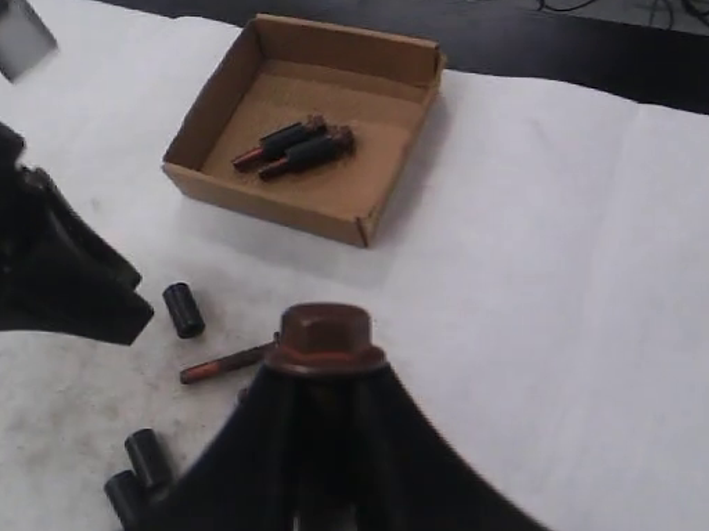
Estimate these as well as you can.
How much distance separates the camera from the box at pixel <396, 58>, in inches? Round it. 20 inches
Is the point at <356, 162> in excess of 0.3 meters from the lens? yes
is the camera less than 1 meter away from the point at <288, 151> yes
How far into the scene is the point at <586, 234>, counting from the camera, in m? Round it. 0.44 meters
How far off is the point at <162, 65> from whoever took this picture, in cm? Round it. 56 centimeters
